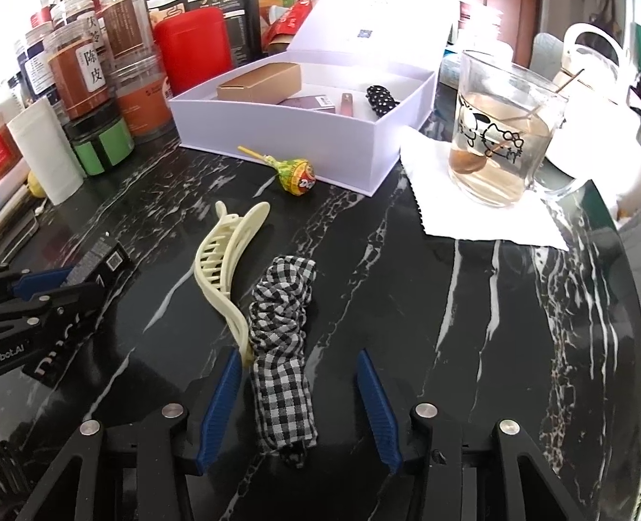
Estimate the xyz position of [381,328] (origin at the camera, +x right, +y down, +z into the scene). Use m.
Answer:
(0.031, 0.034, 0.145)

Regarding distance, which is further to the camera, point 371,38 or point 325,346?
point 371,38

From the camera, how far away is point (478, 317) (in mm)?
146

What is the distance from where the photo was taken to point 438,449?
59 millimetres

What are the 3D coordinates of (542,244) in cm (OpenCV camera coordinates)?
(17.3, -1.5, 17.9)

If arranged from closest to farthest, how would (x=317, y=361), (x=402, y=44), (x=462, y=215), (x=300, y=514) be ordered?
(x=300, y=514) < (x=317, y=361) < (x=462, y=215) < (x=402, y=44)

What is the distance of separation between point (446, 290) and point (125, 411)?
190mm

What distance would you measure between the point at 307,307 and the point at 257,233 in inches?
2.58

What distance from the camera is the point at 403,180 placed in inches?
8.80

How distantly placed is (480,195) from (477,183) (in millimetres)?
11

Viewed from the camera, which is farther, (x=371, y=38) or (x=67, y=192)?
(x=371, y=38)

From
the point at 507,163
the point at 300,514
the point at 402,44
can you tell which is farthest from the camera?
the point at 402,44

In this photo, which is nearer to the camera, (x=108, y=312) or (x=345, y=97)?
(x=108, y=312)

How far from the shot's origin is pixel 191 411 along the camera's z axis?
0.073 m

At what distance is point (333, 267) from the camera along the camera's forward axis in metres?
0.170

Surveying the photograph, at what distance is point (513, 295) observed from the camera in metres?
0.154

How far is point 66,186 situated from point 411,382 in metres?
0.390

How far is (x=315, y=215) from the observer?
0.653 feet

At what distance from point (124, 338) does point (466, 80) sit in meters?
0.275

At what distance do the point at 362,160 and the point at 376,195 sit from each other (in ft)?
0.100

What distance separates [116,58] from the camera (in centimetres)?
22.7

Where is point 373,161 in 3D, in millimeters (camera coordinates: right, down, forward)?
(36, -68, 190)

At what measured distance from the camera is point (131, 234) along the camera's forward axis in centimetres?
19.6
